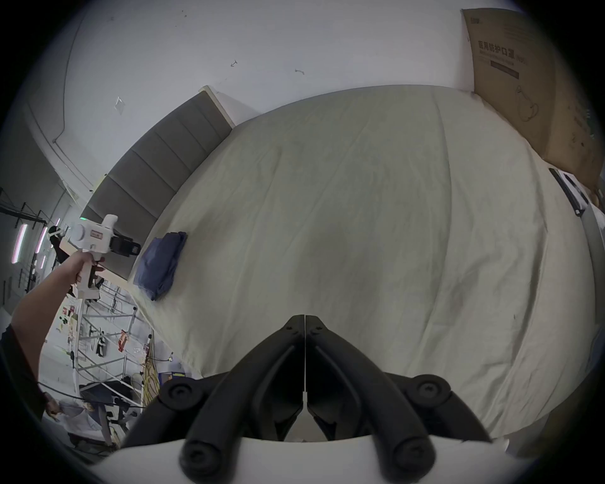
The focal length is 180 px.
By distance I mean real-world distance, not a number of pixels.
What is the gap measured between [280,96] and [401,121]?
0.795m

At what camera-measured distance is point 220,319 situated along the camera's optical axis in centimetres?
26.5

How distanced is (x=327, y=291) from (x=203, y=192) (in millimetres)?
572

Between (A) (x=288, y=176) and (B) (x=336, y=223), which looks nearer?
(B) (x=336, y=223)

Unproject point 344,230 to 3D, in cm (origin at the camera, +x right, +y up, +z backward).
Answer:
(6.3, 1.8, -26.4)

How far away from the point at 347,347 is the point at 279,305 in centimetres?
18.2

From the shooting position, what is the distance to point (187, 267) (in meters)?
0.375

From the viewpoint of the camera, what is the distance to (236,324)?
0.820 ft

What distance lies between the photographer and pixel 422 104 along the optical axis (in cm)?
39.6

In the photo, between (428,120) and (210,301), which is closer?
(210,301)

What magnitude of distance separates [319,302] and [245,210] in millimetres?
266

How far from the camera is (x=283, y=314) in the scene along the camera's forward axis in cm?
23.2

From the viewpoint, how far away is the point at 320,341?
0.078 meters

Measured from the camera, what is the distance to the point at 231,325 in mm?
252

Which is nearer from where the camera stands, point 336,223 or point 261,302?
point 261,302

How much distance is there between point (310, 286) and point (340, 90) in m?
0.982

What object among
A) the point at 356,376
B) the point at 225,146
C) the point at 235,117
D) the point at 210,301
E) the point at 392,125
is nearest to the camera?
the point at 356,376

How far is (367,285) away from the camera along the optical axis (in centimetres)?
21.0

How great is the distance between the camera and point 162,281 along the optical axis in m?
0.366

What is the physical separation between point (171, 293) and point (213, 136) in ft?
3.196

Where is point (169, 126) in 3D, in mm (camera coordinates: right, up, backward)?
(-689, 601, -631)

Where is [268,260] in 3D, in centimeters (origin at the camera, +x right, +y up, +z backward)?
(-5.6, -3.0, -28.9)

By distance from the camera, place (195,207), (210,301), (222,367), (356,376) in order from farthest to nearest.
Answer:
(195,207)
(210,301)
(222,367)
(356,376)
